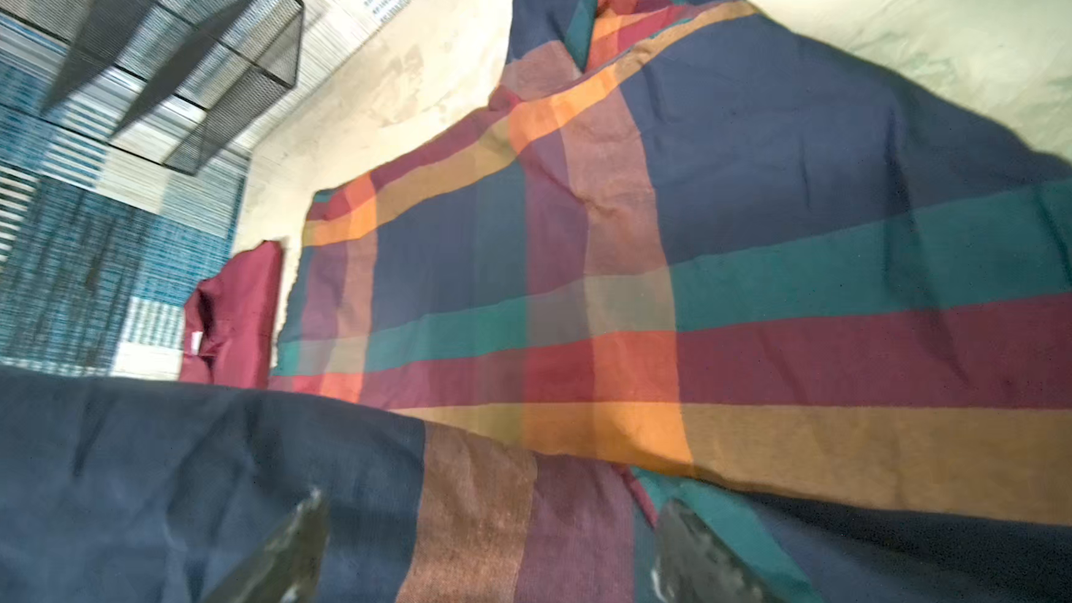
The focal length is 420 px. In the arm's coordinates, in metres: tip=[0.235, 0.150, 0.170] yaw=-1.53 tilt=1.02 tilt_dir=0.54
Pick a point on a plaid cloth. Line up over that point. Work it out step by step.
Plaid cloth: pixel (724, 265)
Where the gripper would land: (669, 496)
Error right in the image ≈ 0.044 m
Error up in the image ≈ 0.097 m
Image right, in the arm's axes = (cos(yaw), sin(yaw)) = (cos(-1.53), sin(-1.53)) = (0.041, -0.999)
Image up, in the arm's axes = (-sin(yaw), cos(yaw)) = (0.999, 0.041)
Move = error right × image right + error up × image up = 0.044 × (0.041, -0.999) + 0.097 × (0.999, 0.041) = (0.099, -0.040) m
New position = tip + move = (0.235, 0.150) + (0.099, -0.040) = (0.334, 0.110) m
Length of the move = √(0.099² + (-0.040)²) = 0.107 m
Lined up before the move (within 0.02 m)? 0.107 ≥ 0.02, so no
